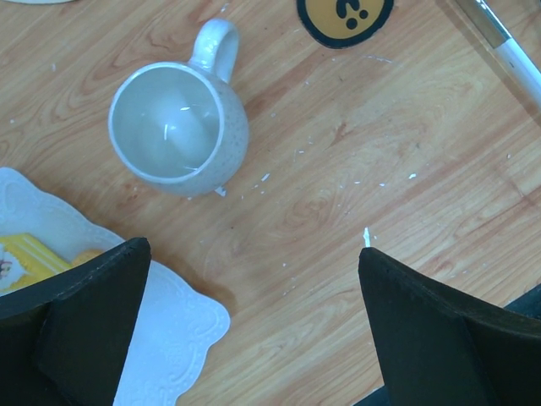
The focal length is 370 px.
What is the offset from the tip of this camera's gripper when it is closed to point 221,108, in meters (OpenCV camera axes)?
(-0.024, -0.080, 0.081)

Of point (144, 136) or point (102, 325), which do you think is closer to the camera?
point (102, 325)

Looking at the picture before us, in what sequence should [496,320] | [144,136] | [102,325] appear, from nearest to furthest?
[496,320]
[102,325]
[144,136]

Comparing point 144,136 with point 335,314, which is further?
point 335,314

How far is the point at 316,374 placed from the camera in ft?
1.072

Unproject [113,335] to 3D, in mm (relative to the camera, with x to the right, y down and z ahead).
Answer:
(-49, 41, 111)

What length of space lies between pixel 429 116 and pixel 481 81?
0.050m

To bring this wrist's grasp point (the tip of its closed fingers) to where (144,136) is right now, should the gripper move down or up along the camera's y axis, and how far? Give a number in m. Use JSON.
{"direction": "up", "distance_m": 0.071}

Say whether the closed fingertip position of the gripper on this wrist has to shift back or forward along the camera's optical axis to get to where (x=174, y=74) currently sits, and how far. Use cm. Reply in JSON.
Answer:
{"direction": "forward", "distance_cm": 9.5}

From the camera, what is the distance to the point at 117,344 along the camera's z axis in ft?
0.378

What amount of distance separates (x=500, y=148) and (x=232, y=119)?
0.753ft

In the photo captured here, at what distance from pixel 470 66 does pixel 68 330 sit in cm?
34.4

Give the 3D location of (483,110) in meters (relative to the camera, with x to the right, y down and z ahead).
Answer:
(0.178, -0.078, 0.312)

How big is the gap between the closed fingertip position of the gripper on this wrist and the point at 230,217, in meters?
0.178

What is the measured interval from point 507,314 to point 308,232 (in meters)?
0.238

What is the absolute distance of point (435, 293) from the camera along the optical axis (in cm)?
9.5

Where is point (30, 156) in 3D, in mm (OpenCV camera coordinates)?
(-224, -44, 329)

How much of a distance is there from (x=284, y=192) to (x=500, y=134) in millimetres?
187

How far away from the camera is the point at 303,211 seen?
0.321 metres

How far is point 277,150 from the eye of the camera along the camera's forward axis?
320 millimetres

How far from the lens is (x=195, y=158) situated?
0.318 metres

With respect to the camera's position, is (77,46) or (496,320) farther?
(77,46)

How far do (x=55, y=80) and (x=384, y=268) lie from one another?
33.9 centimetres

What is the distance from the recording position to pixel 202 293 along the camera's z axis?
32.8 centimetres

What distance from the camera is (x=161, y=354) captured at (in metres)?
0.325

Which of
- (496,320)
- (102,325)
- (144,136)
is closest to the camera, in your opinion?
(496,320)

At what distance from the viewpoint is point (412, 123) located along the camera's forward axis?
31.5 cm
